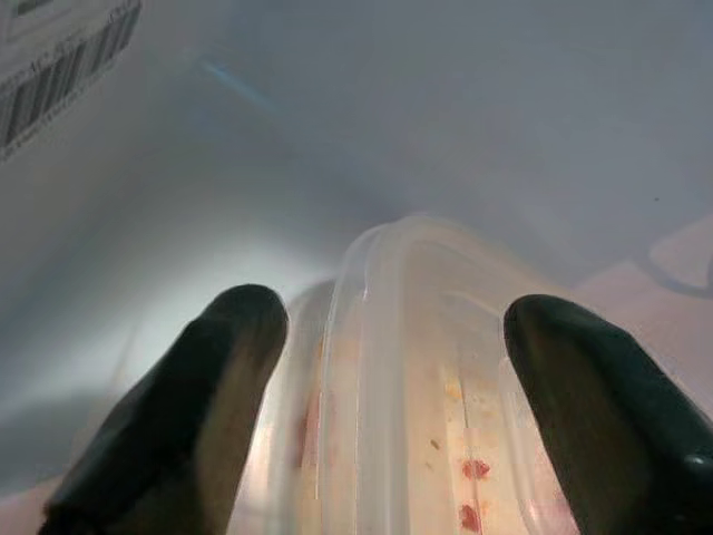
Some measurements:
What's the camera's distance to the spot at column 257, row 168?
Approximately 20.9cm.
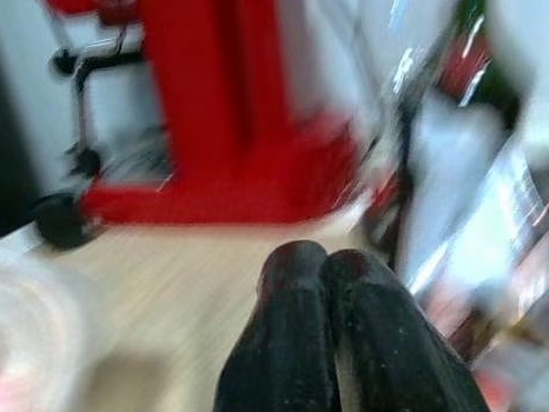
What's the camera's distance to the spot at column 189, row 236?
Approximately 41.0cm.
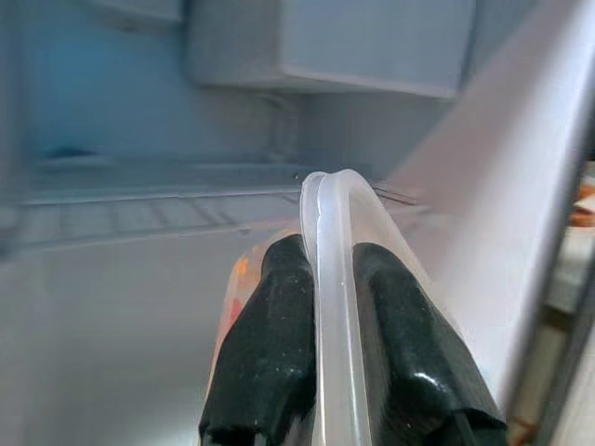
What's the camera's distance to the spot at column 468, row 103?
Approximately 38.9cm.
